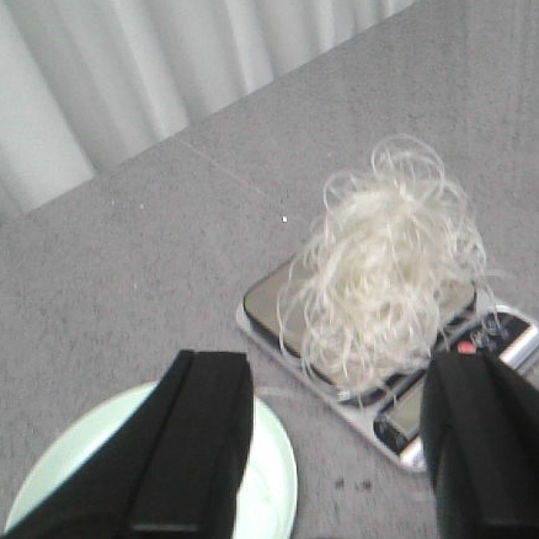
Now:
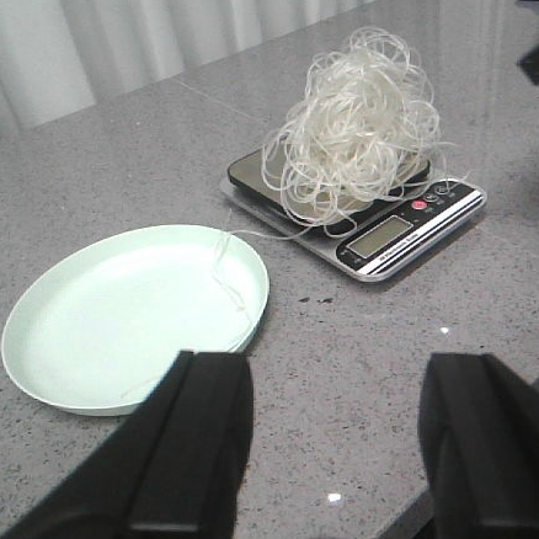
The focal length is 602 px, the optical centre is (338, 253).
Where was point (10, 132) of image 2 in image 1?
[5, 217]
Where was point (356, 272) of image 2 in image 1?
[398, 459]
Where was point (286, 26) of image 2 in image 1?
[298, 53]
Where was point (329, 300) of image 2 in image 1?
[368, 486]
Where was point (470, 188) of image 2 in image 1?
[525, 324]
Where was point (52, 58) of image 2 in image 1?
[42, 136]
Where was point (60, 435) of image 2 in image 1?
out of view
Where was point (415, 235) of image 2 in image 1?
hidden
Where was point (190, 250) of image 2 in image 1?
hidden
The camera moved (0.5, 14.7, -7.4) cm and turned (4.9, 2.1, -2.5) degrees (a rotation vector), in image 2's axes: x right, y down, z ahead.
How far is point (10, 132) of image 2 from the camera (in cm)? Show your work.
Same point in image 1: (5, 217)
Lens distortion: small
Without the rotation = (5, 217) rotated by (-4.9, -2.1, 2.5) degrees = (-23, 253)
Parallax in y = 253 - 132 = 121 px
Pixels from centre = 253 - 253 = 0 px
Depth = (focal length * move down - pixels from centre * move ahead) / parallax = (602 * 14.7 - 0 * (-7.4)) / 121 = (8849.4 - 0) / 121 = 8849.4 / 121 = 73.1 cm
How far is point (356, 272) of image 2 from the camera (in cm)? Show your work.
Same point in image 1: (398, 459)
Lens distortion: small
Without the rotation = (398, 459) rotated by (-4.9, -2.1, 2.5) degrees = (367, 520)
Parallax in y = 520 - 272 = 248 px
Pixels from centre = 520 - 253 = 267 px
Depth = (focal length * move down - pixels from centre * move ahead) / parallax = (602 * 14.7 - 267 * (-7.4)) / 248 = (8849.4 - (-1975.8)) / 248 = 10825.2 / 248 = 43.7 cm
